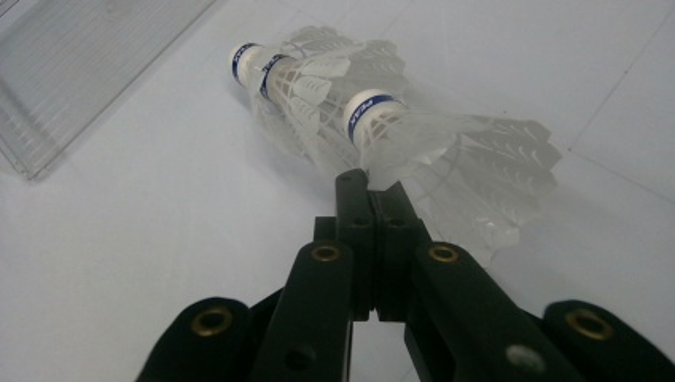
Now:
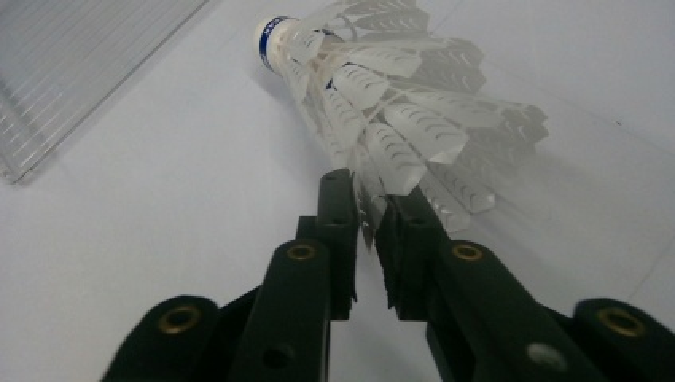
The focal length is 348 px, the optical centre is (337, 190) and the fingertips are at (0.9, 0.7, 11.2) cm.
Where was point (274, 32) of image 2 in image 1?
[242, 58]
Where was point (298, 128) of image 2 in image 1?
[265, 130]
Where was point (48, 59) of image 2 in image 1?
[55, 76]
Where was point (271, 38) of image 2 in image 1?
[241, 62]
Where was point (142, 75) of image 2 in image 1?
[137, 87]
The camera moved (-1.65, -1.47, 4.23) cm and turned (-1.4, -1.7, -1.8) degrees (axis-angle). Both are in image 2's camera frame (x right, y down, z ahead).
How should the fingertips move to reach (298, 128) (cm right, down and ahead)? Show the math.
In image 1: (265, 130)
Lens distortion: small
Without the rotation = (265, 130) rotated by (1.4, 1.7, 1.8) degrees = (277, 119)
Disparity in x = 277 - 298 = -21 px
Pixels from centre = 277 - 337 = -60 px
Depth = (focal length × move right - pixels from centre × move ahead) / disparity = (348 × (-1.65) - (-60) × 4.23) / (-21) = (-574.2 - (-253.8)) / (-21) = -320.4 / (-21) = 15.3 cm
Right of the camera = (x - centre x) × depth / focal length = (298 - 337) × 15.3 / 348 = -1.7 cm
Down from the camera = (y - centre y) × depth / focal length = (128 - 190) × 15.3 / 348 = -2.7 cm
Offset = (right, down, depth) - fingertips = (-1.7, -2.7, 15.3) - (0.9, 0.7, 11.2) = (-2.6, -3.4, 4.1) cm
Between the fingers? no
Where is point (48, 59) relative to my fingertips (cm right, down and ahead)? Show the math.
In image 1: (55, 76)
Lens distortion: small
Without the rotation = (55, 76) rotated by (1.4, 1.7, 1.8) degrees = (73, 61)
Disparity in x = 73 - 48 = 25 px
Pixels from centre = 73 - 337 = -264 px
Depth = (focal length × move right - pixels from centre × move ahead) / disparity = (348 × (-1.65) - (-264) × 4.23) / 25 = (-574.2 - (-1116.72)) / 25 = 542.52 / 25 = 21.7 cm
Right of the camera ≈ -18.2 cm
Down from the camera ≈ -8.3 cm
Offset = (right, down, depth) - fingertips = (-18.2, -8.3, 21.7) - (0.9, 0.7, 11.2) = (-19.1, -9.0, 10.5) cm
Between the fingers? no
